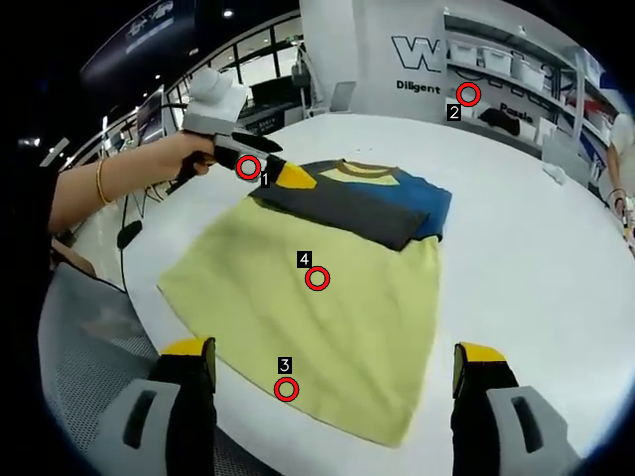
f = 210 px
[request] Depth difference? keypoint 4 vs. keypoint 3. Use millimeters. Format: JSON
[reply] {"value_mm": 82}
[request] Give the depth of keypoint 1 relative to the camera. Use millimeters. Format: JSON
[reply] {"value_mm": 214}
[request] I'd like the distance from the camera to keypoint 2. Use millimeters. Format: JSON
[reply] {"value_mm": 1299}
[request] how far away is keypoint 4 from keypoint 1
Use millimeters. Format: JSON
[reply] {"value_mm": 150}
